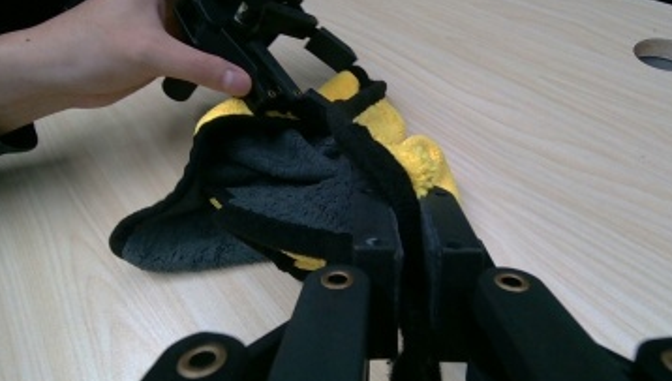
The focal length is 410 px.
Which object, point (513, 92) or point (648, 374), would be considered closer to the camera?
point (648, 374)

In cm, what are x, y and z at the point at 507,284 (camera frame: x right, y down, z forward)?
(3.0, 1.7, 7.1)

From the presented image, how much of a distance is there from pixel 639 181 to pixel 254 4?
0.887ft

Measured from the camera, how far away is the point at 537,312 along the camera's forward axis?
6.1 cm

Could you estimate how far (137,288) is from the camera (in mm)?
256

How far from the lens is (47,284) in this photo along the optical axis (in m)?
0.267

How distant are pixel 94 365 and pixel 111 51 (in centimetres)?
18.2

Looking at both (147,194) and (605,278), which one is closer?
(605,278)

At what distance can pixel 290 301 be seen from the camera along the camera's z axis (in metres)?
0.236

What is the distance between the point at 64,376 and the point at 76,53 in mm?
188

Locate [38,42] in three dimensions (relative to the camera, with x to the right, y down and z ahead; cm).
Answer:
(-18.4, -9.2, 26.0)

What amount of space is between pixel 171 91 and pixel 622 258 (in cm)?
33.3

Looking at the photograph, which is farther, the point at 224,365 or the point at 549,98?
the point at 549,98

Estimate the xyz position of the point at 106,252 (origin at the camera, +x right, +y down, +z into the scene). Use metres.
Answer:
(-0.151, 0.041, 0.277)

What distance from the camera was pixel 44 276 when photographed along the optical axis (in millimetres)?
271

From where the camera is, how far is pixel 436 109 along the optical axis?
321 mm

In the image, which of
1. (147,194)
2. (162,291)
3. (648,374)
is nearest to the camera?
(648,374)

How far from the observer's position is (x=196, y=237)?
25.6 centimetres

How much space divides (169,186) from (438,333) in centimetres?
27.2

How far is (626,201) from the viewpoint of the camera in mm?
245

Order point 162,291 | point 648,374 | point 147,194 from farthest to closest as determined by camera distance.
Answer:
point 147,194 → point 162,291 → point 648,374

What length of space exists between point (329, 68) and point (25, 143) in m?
0.248

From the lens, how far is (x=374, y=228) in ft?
0.277
